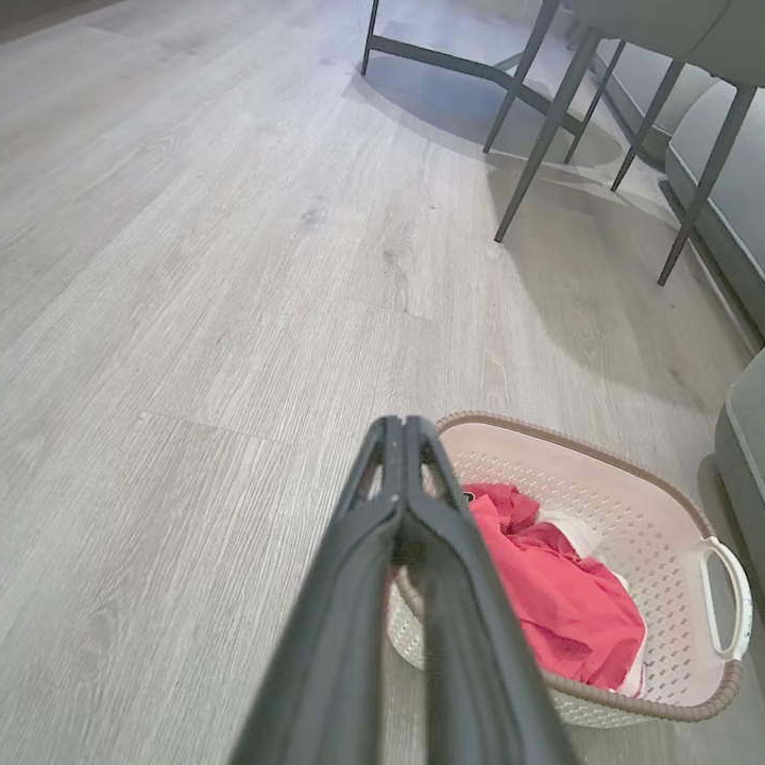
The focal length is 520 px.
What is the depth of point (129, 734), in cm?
39.8
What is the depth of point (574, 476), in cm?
55.9
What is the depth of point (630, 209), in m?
1.404
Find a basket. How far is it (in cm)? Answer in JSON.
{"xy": [657, 548], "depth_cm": 53.4}
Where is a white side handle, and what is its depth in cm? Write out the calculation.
Pixel: (713, 548)
Endpoints: (719, 541), (737, 659)
Apparent size = sqrt((737 - 719)^2 + (659 - 541)^2) = 119 px
Actual size ≈ 10.2 cm
Distance from the camera = focal length * actual size / apparent size = 520 * 10.2 / 119 = 44.6 cm
